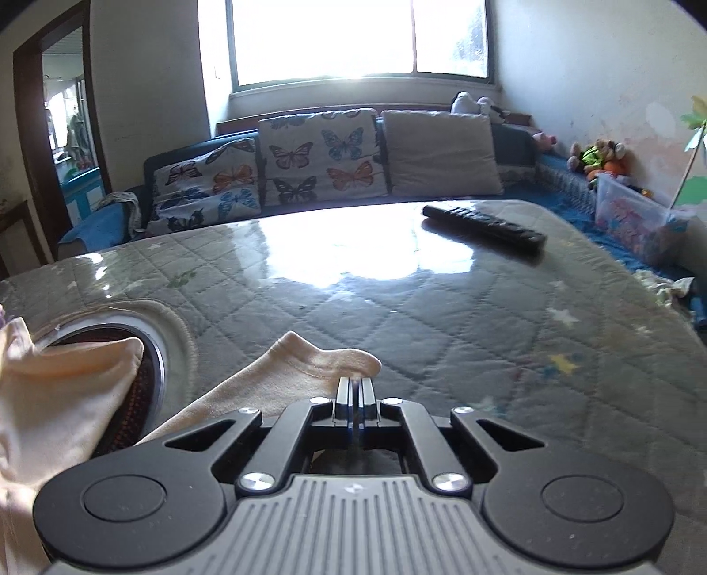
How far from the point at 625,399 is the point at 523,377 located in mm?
84

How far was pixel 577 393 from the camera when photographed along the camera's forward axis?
175 mm

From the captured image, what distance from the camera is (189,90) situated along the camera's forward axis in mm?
1425

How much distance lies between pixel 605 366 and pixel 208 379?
0.946 feet

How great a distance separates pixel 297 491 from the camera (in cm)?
5.2

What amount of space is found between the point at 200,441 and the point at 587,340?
0.27 m

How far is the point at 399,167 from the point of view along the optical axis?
5.133ft

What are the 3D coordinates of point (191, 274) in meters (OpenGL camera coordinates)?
(-0.182, 0.035, -0.335)

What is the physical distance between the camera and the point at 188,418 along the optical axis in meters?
0.15

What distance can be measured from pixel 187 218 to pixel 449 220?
137.0 centimetres

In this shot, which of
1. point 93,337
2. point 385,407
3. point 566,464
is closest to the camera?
point 566,464

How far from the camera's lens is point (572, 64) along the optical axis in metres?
1.19

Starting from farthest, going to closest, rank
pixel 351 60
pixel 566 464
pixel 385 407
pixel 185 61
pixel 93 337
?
1. pixel 351 60
2. pixel 185 61
3. pixel 93 337
4. pixel 385 407
5. pixel 566 464

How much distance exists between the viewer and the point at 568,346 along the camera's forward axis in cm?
21.1

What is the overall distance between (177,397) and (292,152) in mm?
1553

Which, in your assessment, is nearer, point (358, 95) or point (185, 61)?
point (185, 61)

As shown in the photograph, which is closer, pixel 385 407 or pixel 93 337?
pixel 385 407

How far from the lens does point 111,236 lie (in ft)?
4.05

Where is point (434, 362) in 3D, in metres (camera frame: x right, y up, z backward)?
(0.054, -0.037, -0.212)

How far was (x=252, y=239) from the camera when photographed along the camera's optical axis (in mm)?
401

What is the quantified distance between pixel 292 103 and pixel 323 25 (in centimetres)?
74.0

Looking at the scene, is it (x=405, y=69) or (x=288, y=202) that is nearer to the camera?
(x=288, y=202)

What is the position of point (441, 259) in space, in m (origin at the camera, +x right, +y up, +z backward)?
(0.090, 0.048, -0.326)
